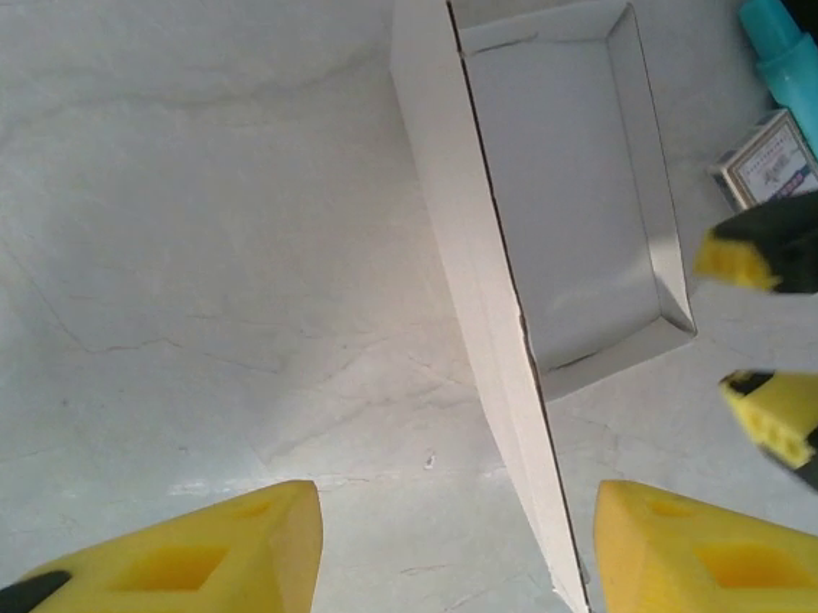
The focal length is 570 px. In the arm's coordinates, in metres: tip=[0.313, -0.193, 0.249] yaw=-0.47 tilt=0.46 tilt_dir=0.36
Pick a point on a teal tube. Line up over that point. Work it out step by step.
Teal tube: at (797, 74)
Spot straight below the gripper: (320, 314)
Error right in the image ≈ 0.285 m
Error up in the image ≈ 0.139 m
Image right, in the arm's axes = (cos(yaw), sin(yaw)) = (cos(-0.47), sin(-0.47)) = (0.892, -0.453)
Image up, in the arm's axes = (-sin(yaw), cos(yaw)) = (0.453, 0.892)
Move = error right * image right + error up * image up = 0.285 * (0.892, -0.453) + 0.139 * (0.453, 0.892) = (0.317, -0.005) m
Goal = tip + move = (0.313, -0.193) + (0.317, -0.005) = (0.630, -0.198) m
Distance to move = sqrt(0.317^2 + (-0.005)^2) = 0.317 m
Lined up before moving (within 0.02 m)? 0.317 >= 0.02, so no
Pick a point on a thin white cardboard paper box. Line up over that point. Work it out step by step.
Thin white cardboard paper box: at (530, 120)
Spot straight below the gripper: (320, 314)
Error right in the image ≈ 0.121 m
Error up in the image ≈ 0.108 m
Image right, in the arm's axes = (cos(yaw), sin(yaw)) = (cos(-0.47), sin(-0.47)) = (0.892, -0.453)
Image up, in the arm's axes = (-sin(yaw), cos(yaw)) = (0.453, 0.892)
Move = error right * image right + error up * image up = 0.121 * (0.892, -0.453) + 0.108 * (0.453, 0.892) = (0.157, 0.042) m
Goal = tip + move = (0.313, -0.193) + (0.157, 0.042) = (0.470, -0.151) m
Distance to move = sqrt(0.157^2 + 0.042^2) = 0.163 m
Lined up before moving (within 0.02 m)? 0.163 >= 0.02, so no
